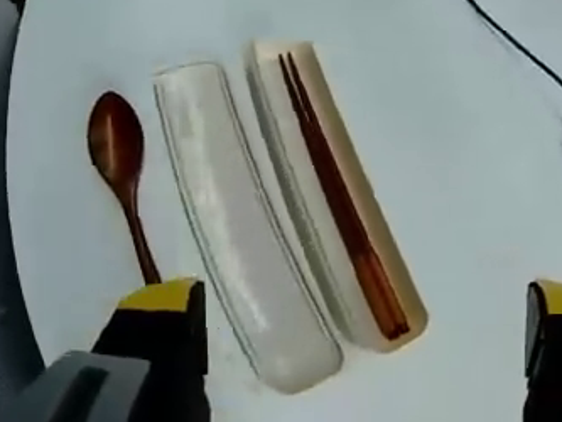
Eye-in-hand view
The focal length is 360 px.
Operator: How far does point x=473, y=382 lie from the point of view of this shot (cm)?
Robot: Approx. 23.5 centimetres
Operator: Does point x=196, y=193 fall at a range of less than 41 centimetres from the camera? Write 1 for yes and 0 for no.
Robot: 1
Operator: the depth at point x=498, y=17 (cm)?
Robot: Approx. 40.9 centimetres
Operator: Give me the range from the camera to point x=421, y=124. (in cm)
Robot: Approx. 29.7 centimetres
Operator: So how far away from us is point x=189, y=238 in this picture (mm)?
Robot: Approx. 224 millimetres
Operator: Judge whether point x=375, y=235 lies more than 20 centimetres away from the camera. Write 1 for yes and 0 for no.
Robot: 1
